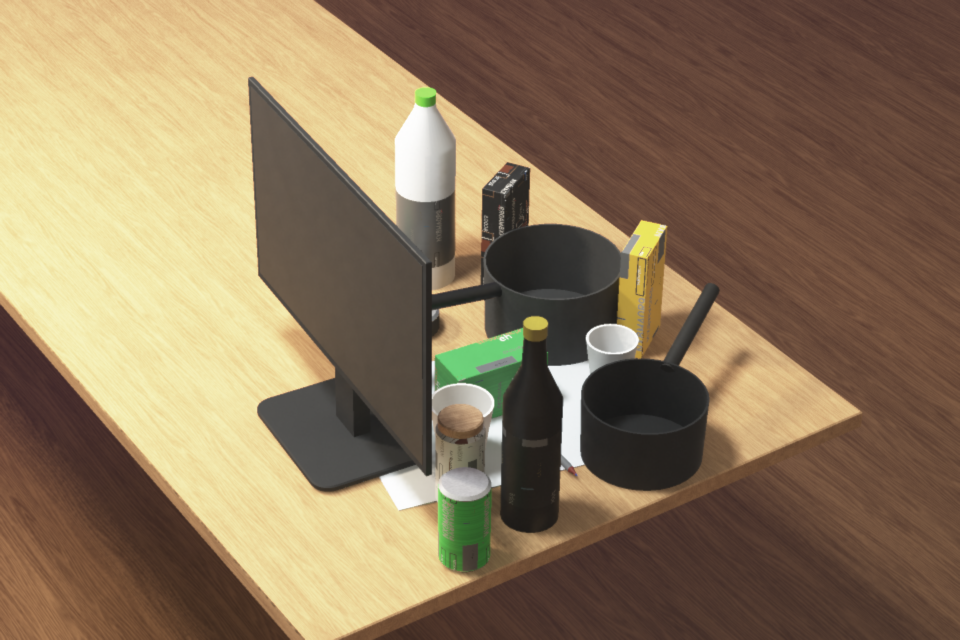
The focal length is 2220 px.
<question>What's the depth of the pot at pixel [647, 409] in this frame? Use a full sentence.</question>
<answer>The pot at pixel [647, 409] lies at roughly 3.04m from the camera.</answer>
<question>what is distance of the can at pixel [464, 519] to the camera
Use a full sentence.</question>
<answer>The camera is separated from the can at pixel [464, 519] by 2.73m.</answer>
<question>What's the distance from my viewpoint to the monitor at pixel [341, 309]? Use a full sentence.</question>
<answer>The camera depth at the monitor at pixel [341, 309] is 2.87m.</answer>
